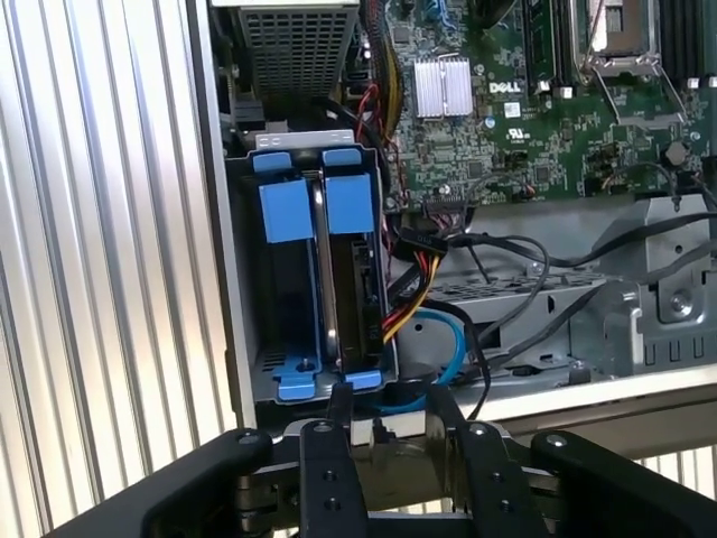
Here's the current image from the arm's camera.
- Calculate the distance from the spot at (82,251) to the blue drive cage near (295,280). Answer in centimetres. Leave out the unit.
= 16.5
- depth check: the spot at (627,456) vs the blue drive cage near (295,280), which is farther
= blue drive cage near (295,280)
- What distance separates the spot at (594,90) from the camera (centimetres)? Leave out the unit.
= 36.1
- Which is nearest the camera out of the spot at (203,290) and the spot at (530,312)?
= spot at (530,312)
- Find the distance between the green board near (527,146) and the spot at (594,90). Answer in centimetres. Leave out the unit.
= 7.5
